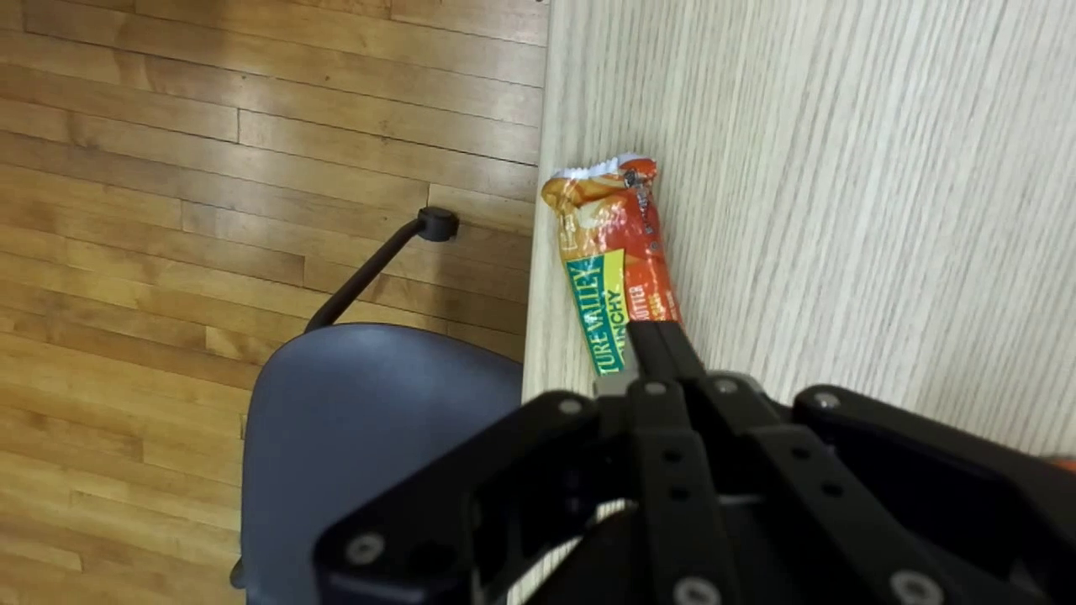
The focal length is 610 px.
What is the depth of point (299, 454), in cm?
65.3
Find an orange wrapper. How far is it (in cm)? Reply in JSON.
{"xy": [622, 222], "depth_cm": 23.6}
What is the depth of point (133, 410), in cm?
125.1
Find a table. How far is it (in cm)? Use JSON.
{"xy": [841, 209], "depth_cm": 24.4}
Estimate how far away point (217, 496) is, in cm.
129.1
